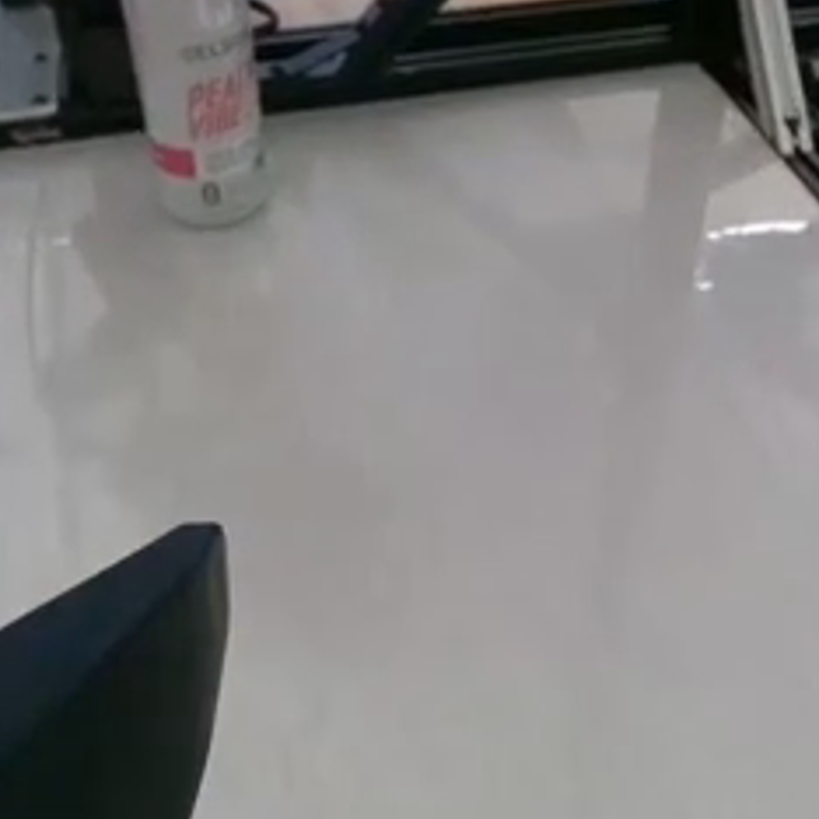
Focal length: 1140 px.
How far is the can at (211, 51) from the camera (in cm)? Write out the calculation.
Actual span ≈ 5.7 cm
Opposite edges: (135, 61), (253, 46)
Apparent span = √((253 - 135)² + (61 - 46)²) = 119 px
Depth = focal length · actual span / apparent span = 1140 · 5.7 / 119 = 54.6 cm
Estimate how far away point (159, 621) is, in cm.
8.5
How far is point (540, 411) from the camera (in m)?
0.508
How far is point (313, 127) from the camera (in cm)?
68.6
